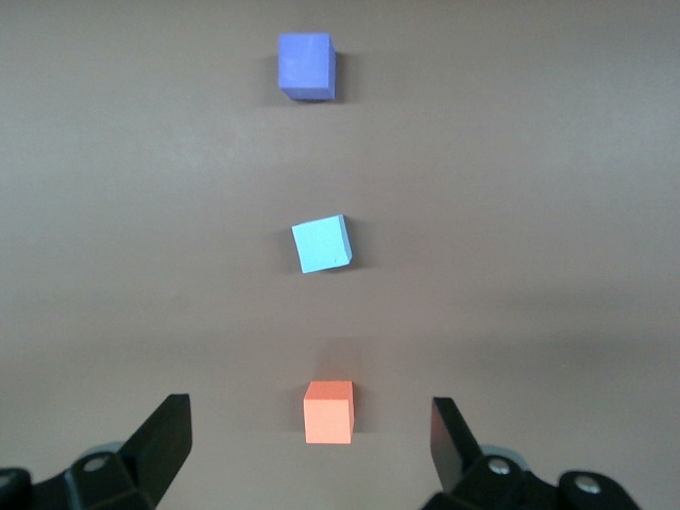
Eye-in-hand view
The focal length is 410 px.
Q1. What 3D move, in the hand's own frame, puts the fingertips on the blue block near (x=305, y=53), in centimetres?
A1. 2.9 cm left, then 25.7 cm up, then 34.3 cm forward

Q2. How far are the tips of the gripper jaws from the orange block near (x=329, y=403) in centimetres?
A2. 40.1 cm

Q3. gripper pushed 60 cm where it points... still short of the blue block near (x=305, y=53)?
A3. no

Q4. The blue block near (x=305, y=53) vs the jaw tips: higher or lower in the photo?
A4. higher

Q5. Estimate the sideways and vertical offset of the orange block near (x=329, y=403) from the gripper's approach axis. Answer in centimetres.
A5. 0.3 cm left, then 17.7 cm down

